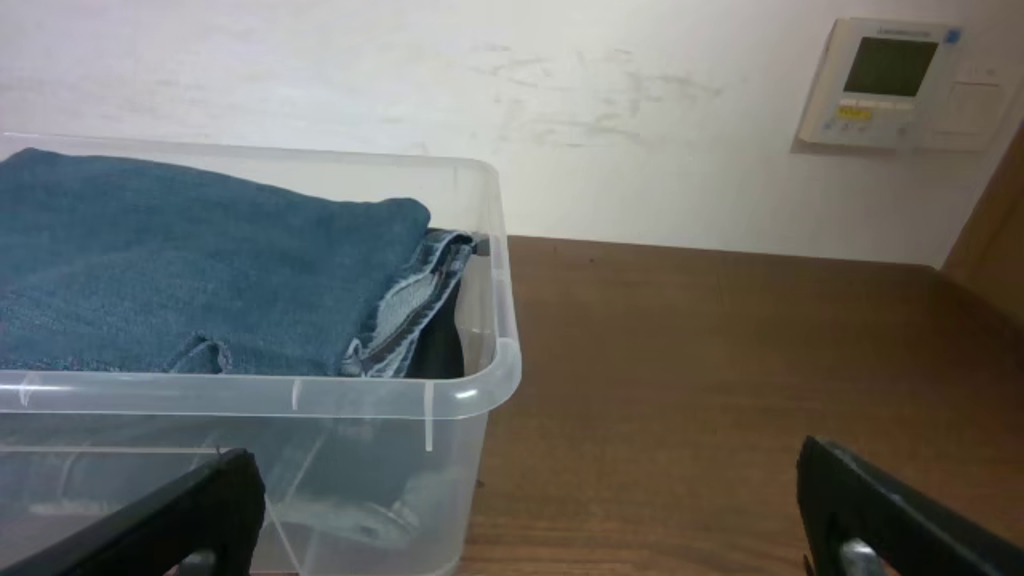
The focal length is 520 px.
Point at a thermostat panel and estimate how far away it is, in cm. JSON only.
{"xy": [896, 85], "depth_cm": 52.7}
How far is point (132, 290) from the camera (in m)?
0.228
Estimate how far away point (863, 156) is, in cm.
57.5
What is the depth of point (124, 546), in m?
0.063
